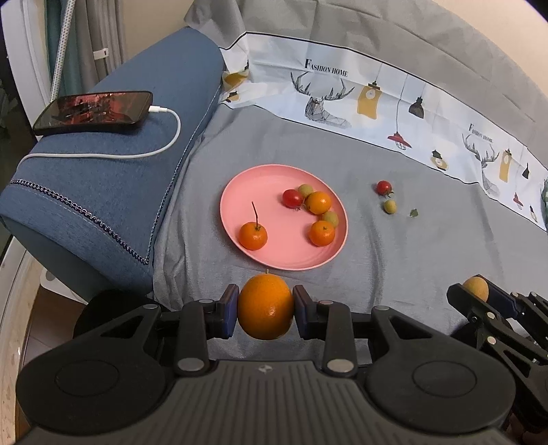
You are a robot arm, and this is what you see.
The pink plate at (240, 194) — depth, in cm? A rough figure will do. Depth: 40 cm.
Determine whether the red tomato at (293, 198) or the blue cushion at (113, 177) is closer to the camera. The blue cushion, by the look of it.
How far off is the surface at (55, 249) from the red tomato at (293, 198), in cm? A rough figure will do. Estimated: 33 cm.
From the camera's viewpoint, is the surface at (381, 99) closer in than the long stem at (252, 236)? No.
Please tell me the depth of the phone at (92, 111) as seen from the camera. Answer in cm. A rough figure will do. Estimated at 23 cm.
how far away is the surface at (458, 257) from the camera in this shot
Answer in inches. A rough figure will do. Around 16 in.
